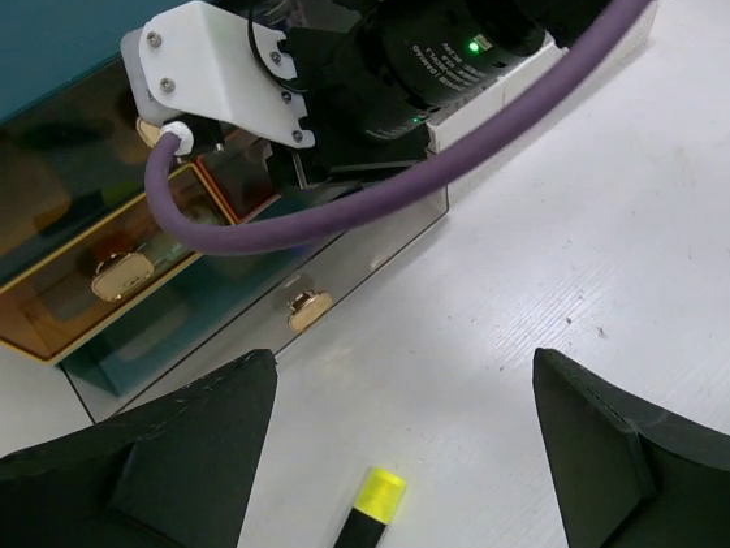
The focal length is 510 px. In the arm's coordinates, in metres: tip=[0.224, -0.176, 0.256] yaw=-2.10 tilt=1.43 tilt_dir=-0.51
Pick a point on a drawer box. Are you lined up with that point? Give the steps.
Drawer box: at (82, 287)
Going straight down, the gripper lands at: (451, 504)
Gap right in the picture ≈ -0.233 m
Gap up in the picture ≈ 0.117 m
Picture right, in the arm's axes = (cos(yaw), sin(yaw)) = (cos(-2.10), sin(-2.10)) = (-0.505, -0.863)
Picture up, in the arm's axes = (-sin(yaw), cos(yaw)) = (0.863, -0.505)
Move = gap right × picture right + gap up × picture up = -0.233 × (-0.505, -0.863) + 0.117 × (0.863, -0.505) = (0.219, 0.142) m
Goal = tip + move = (0.224, -0.176) + (0.219, 0.142) = (0.443, -0.034) m
Distance to move = √(0.219² + 0.142²) = 0.261 m
Lined up (within 0.02 m)? 0.261 ≥ 0.02, so no
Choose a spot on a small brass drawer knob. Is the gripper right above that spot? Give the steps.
Small brass drawer knob: at (310, 303)
Going straight down, the gripper lands at: (451, 504)
Gap right in the picture ≈ -0.100 m
Gap up in the picture ≈ 0.136 m
Picture right, in the arm's axes = (cos(yaw), sin(yaw)) = (cos(-2.10), sin(-2.10)) = (-0.505, -0.863)
Picture up, in the arm's axes = (-sin(yaw), cos(yaw)) = (0.863, -0.505)
Move = gap right × picture right + gap up × picture up = -0.100 × (-0.505, -0.863) + 0.136 × (0.863, -0.505) = (0.168, 0.018) m
Goal = tip + move = (0.224, -0.176) + (0.168, 0.018) = (0.392, -0.158) m
Distance to move = √(0.168² + 0.018²) = 0.169 m
Lined up (within 0.02 m)? 0.169 ≥ 0.02, so no
